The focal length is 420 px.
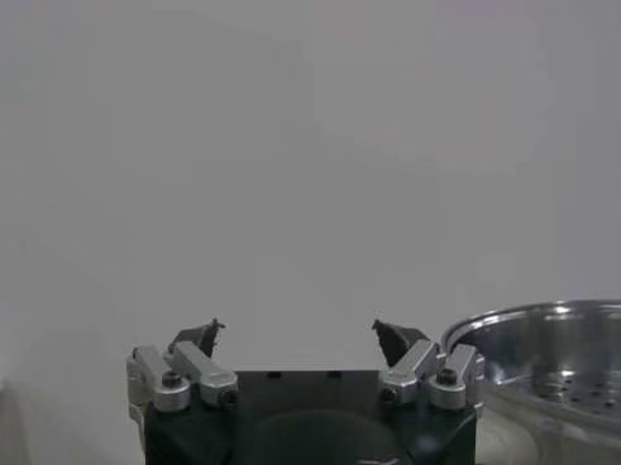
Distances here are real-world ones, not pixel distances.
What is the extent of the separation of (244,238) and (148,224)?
0.471 ft

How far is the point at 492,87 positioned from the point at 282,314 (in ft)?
1.48

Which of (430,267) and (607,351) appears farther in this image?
(430,267)

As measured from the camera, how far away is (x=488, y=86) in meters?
0.62

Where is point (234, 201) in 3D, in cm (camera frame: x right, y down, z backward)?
(-11.3, -4.5, -60.6)

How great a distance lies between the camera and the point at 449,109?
2.041ft

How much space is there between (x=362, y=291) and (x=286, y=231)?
5.71 inches

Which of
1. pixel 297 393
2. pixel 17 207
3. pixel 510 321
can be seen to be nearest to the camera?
pixel 297 393

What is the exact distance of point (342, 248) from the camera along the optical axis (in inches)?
24.62

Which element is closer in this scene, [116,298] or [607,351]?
[607,351]

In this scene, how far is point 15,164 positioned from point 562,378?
0.73 m

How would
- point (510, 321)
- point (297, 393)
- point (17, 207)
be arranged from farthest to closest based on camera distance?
point (17, 207), point (510, 321), point (297, 393)

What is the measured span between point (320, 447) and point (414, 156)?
54.7 centimetres

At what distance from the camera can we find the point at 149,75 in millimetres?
581

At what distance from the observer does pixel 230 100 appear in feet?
1.95

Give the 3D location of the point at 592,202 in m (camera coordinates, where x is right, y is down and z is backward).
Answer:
(0.415, -0.044, -0.647)

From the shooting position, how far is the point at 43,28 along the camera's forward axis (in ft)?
1.85

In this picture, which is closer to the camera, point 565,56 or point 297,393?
point 297,393

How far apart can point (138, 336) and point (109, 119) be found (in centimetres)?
32.5

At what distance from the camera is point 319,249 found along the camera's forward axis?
623 millimetres

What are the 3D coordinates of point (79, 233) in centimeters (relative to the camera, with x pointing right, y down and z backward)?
(-34.4, 0.1, -58.9)

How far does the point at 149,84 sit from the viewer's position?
582 mm

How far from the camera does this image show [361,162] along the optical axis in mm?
617
